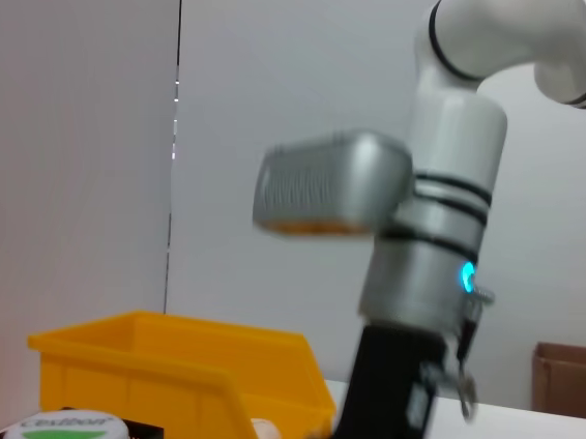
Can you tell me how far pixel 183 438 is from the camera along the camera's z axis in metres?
0.458

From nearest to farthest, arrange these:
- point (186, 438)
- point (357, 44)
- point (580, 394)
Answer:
point (186, 438) → point (357, 44) → point (580, 394)

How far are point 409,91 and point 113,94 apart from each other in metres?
0.373

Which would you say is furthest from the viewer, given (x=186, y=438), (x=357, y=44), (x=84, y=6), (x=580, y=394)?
(x=580, y=394)

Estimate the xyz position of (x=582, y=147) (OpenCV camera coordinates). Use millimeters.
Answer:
(1140, -284, 2506)

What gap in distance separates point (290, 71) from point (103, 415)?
731mm

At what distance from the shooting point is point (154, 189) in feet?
2.832

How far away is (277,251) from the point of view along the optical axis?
879mm

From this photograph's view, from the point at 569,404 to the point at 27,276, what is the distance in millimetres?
2313

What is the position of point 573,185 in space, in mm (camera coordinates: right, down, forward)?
(1114, -134, 2528)

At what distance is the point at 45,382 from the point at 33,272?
0.177 m

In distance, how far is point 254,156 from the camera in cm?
88.1

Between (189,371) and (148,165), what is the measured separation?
45.0 cm

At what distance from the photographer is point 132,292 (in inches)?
32.65

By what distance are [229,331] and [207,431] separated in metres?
0.140

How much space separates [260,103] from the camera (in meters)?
0.876

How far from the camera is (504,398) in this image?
103.25 inches

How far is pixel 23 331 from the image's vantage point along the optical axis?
2.102ft

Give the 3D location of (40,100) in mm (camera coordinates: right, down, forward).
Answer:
(-253, -119, 640)

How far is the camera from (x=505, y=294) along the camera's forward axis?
2.618 meters

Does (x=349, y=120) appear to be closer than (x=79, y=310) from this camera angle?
No

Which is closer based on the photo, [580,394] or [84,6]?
[84,6]

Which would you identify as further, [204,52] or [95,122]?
[204,52]
